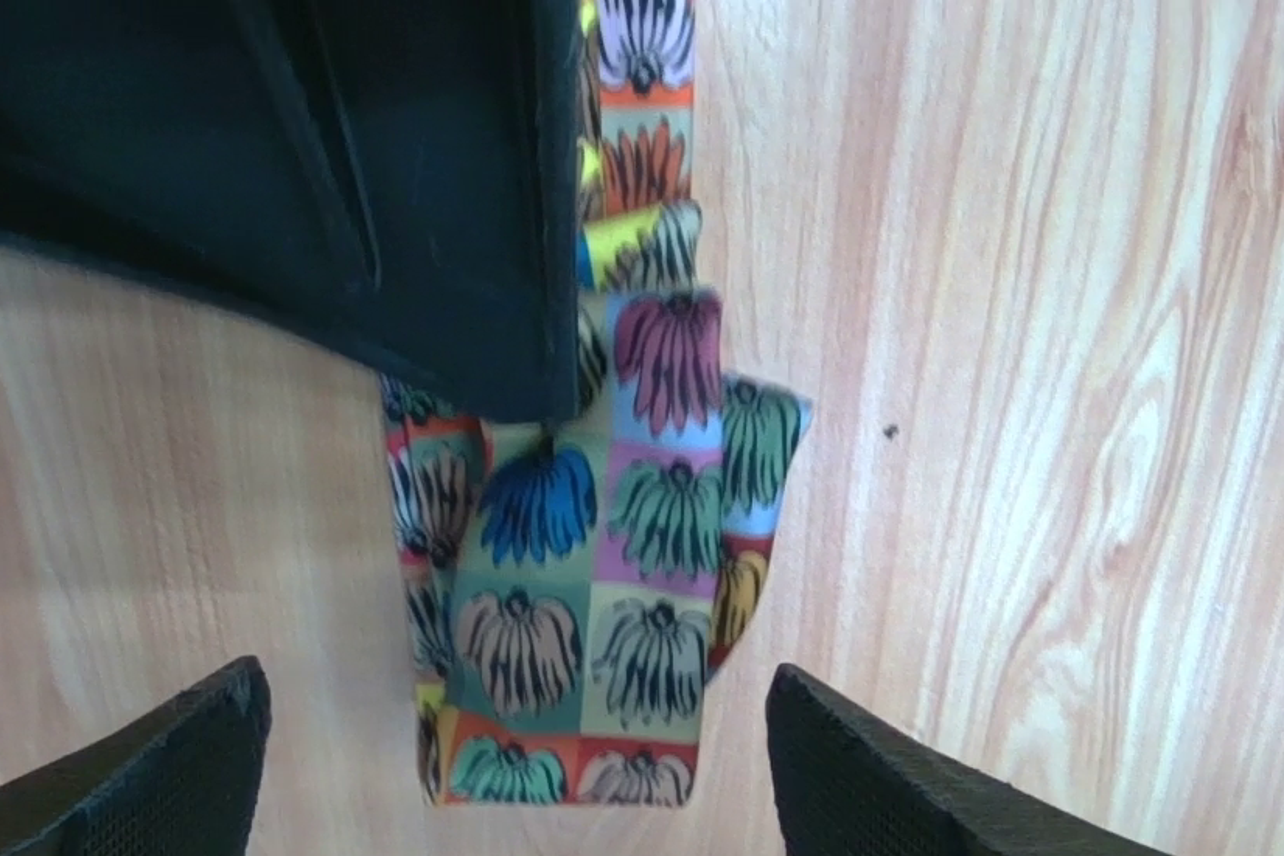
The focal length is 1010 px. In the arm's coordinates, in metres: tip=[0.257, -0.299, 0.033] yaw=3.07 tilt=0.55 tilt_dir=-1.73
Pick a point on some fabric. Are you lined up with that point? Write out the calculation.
Fabric: pixel (586, 527)
Where the gripper would land: (515, 691)
Gap right in the image: about 0.009 m
Gap up in the image: about 0.027 m
Image right, in the arm's axes = (cos(yaw), sin(yaw)) = (cos(3.07), sin(3.07)) = (-0.997, 0.072)
Image up, in the arm's axes = (-sin(yaw), cos(yaw)) = (-0.072, -0.997)
Move = gap right * image right + gap up * image up = 0.009 * (-0.997, 0.072) + 0.027 * (-0.072, -0.997) = (-0.011, -0.026) m
Goal = tip + move = (0.257, -0.299) + (-0.011, -0.026) = (0.246, -0.325) m
Distance to move = sqrt((-0.011)^2 + (-0.026)^2) = 0.028 m
Lined up (within 0.02 m)? 0.028 >= 0.02, so no
